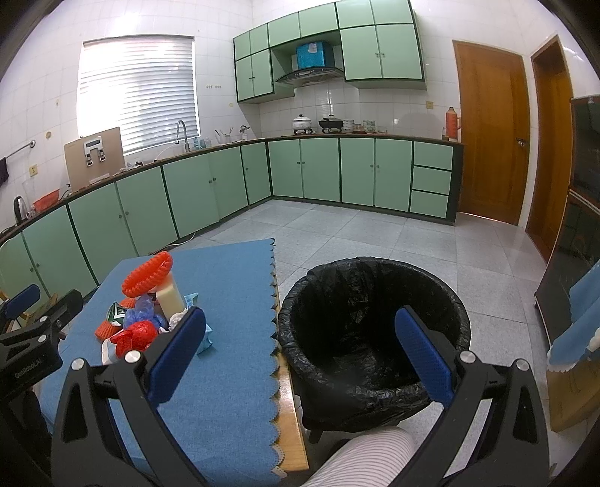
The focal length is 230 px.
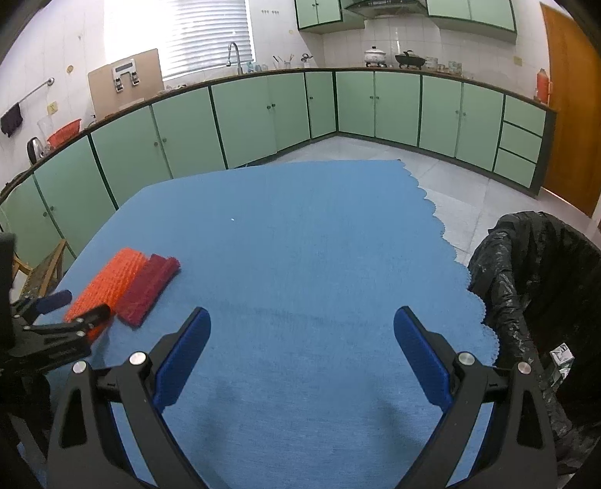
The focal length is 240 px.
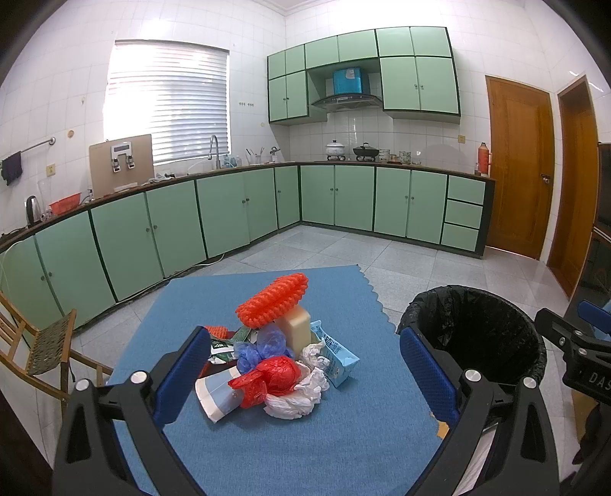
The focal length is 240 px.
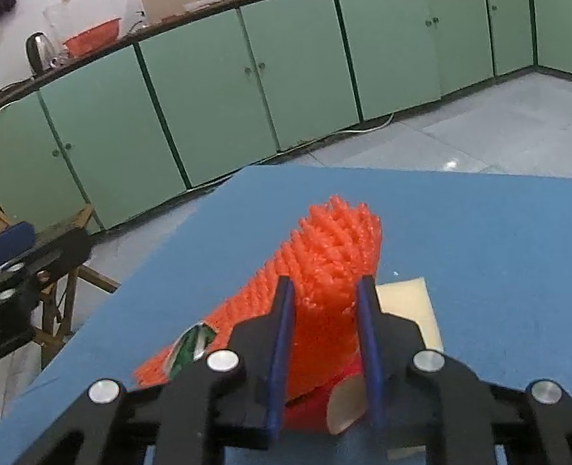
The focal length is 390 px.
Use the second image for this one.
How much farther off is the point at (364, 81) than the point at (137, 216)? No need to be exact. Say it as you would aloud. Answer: one hundred forty-two centimetres
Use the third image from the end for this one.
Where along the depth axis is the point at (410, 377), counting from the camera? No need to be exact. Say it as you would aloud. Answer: twelve centimetres
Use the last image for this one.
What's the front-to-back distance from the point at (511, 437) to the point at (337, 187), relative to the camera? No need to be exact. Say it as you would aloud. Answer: forty-four centimetres
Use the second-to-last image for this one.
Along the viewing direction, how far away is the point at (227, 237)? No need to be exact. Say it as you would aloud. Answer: one hundred ninety-eight centimetres
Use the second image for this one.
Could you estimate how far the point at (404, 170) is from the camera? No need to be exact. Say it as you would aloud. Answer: thirty-four centimetres
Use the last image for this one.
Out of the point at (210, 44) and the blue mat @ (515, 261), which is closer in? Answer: the blue mat @ (515, 261)
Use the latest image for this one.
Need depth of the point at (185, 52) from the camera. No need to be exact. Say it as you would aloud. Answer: one hundred thirty-eight centimetres
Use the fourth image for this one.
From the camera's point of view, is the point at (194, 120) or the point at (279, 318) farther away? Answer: the point at (194, 120)
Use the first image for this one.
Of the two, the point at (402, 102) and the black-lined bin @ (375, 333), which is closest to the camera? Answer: the black-lined bin @ (375, 333)
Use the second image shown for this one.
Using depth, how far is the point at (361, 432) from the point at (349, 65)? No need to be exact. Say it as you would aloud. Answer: three hundred eight centimetres
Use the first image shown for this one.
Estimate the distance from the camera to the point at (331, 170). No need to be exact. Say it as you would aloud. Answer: two hundred twenty-four centimetres
